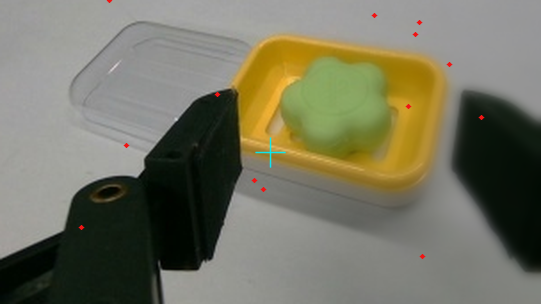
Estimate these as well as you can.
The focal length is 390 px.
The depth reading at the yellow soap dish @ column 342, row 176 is 20.1 cm.
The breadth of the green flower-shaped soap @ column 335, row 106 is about 6.2 cm.
